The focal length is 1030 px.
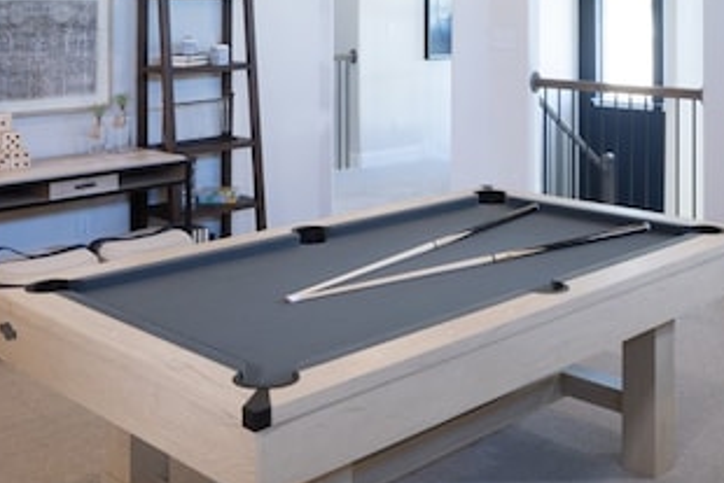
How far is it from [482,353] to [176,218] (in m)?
3.15

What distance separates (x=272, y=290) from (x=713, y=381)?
2.11m

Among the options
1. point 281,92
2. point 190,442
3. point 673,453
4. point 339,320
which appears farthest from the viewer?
point 281,92

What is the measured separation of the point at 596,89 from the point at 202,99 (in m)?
2.26

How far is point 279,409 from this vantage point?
6.04 feet

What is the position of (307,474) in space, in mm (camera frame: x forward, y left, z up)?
(1916, 98, -423)

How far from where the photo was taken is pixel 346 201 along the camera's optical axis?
25.6ft

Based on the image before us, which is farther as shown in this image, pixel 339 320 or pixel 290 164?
pixel 290 164

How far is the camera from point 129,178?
16.2 feet

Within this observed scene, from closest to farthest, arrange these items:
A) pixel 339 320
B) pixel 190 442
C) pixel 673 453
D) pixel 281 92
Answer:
pixel 190 442 < pixel 339 320 < pixel 673 453 < pixel 281 92

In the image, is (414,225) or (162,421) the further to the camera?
(414,225)

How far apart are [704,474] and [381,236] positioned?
1247 mm

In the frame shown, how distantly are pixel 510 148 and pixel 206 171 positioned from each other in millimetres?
1843

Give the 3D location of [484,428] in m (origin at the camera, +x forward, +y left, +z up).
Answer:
(2.99, -0.36, -0.54)

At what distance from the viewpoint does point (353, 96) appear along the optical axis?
29.4 feet

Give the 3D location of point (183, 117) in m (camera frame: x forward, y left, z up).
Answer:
(5.67, 0.98, 0.68)

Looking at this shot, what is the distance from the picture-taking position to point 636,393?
3.19 meters

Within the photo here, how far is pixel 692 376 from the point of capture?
4.05 meters

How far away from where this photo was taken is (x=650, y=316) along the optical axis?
2758mm

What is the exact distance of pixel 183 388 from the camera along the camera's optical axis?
1.98m

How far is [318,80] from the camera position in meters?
6.28

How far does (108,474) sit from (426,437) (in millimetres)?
832

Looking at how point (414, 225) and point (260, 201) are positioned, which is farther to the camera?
point (260, 201)
